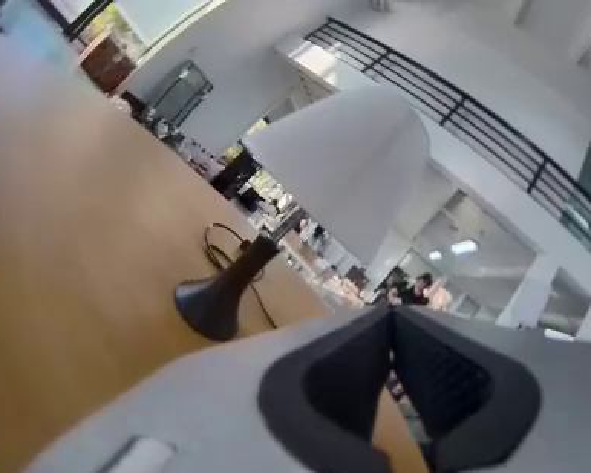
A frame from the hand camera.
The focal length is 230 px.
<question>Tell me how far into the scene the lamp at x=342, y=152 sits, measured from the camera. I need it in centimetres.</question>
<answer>18.5 cm.</answer>
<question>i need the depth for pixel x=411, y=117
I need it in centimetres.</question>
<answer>19.3 cm.</answer>
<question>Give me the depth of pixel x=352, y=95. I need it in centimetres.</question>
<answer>19.7 cm.</answer>
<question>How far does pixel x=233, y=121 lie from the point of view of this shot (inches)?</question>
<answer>156.6 in.</answer>
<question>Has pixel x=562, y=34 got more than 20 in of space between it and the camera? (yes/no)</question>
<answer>Yes.</answer>
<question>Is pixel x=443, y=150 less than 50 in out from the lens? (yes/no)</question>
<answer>No.</answer>
